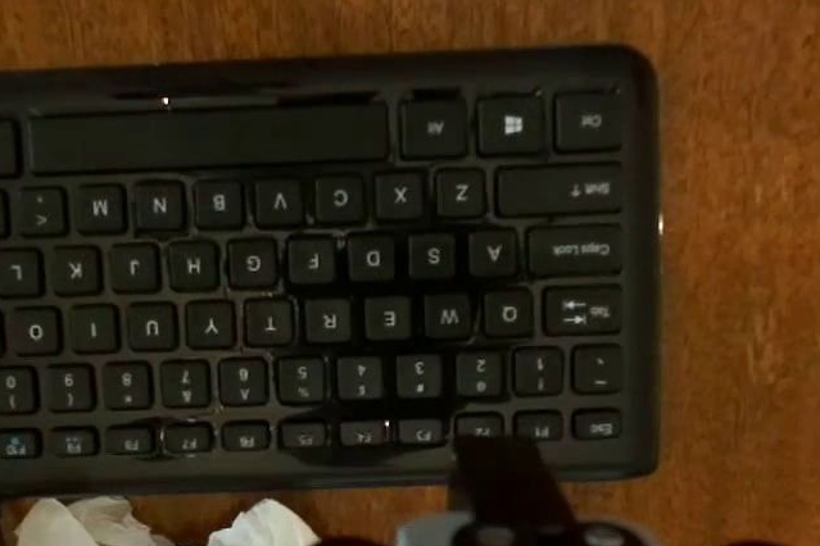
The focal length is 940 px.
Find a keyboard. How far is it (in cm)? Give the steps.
Position in the image: (245, 273)
Edge pixels: (65, 70), (79, 492)
Apparent size = sqrt((79 - 65)^2 + (492 - 70)^2) = 422 px
Real size ≈ 13.5 cm
Depth = focal length * real size / apparent size = 940 * 13.5 / 422 = 30.1 cm
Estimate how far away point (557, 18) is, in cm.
29.7
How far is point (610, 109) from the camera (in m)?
0.29
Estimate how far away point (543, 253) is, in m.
0.29
